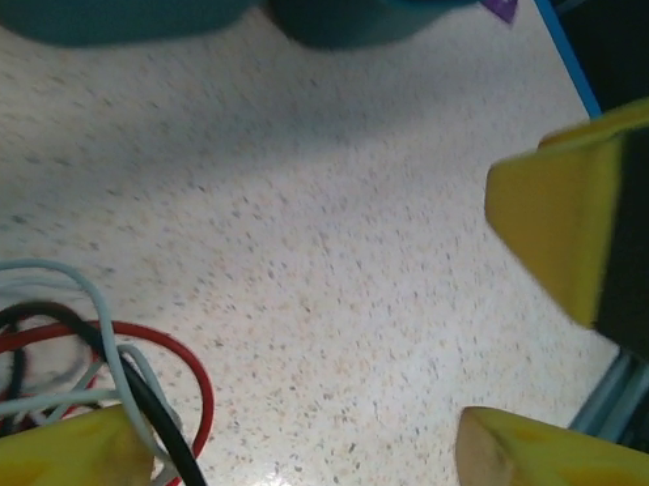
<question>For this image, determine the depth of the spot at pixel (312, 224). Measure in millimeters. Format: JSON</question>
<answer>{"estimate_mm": 280}</answer>
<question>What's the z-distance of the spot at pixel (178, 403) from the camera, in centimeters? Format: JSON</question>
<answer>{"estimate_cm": 20.7}</answer>
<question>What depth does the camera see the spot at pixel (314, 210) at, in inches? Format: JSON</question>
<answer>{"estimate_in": 11.2}</answer>
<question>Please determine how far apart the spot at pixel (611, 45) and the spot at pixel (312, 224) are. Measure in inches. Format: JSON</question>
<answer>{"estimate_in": 20.2}</answer>
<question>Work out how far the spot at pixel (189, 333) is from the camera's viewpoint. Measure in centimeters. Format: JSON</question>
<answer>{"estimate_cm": 21.9}</answer>
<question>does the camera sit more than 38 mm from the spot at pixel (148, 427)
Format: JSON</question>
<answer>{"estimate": true}</answer>
